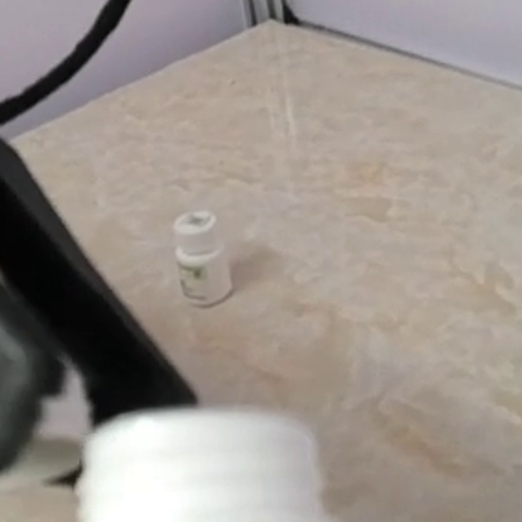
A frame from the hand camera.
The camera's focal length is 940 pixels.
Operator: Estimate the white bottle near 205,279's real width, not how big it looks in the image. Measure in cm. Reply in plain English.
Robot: My estimate is 2.8 cm.
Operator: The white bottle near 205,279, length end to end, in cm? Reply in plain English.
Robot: Roughly 5.6 cm at its longest.
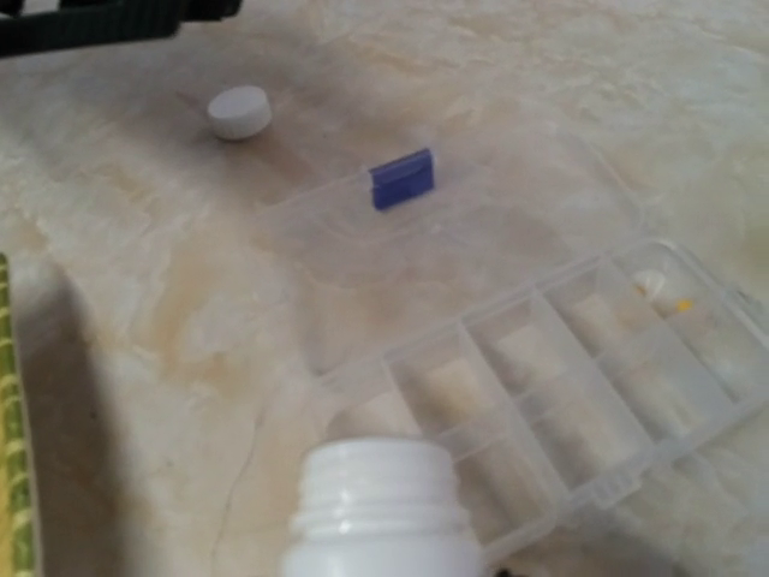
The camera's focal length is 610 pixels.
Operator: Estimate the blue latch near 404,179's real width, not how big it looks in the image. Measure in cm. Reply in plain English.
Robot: My estimate is 2.4 cm.
